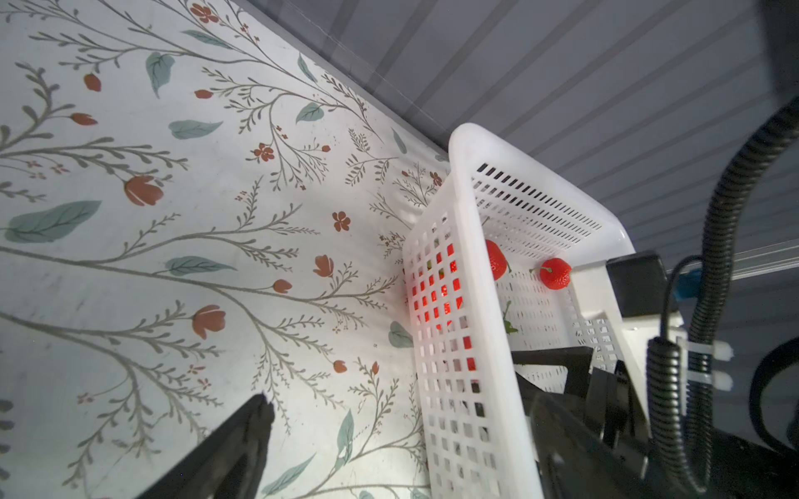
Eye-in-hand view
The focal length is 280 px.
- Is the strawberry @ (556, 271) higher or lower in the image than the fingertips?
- higher
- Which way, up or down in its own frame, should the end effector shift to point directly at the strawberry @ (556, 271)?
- down
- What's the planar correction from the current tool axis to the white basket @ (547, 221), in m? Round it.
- right: 0.16 metres, then down: 0.02 metres
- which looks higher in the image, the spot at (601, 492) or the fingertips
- the fingertips
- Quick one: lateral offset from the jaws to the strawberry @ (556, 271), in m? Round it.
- right: 0.20 metres
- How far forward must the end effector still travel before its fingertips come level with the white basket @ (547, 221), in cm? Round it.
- approx. 21 centimetres
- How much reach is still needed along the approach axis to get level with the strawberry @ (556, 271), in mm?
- approx. 250 millimetres
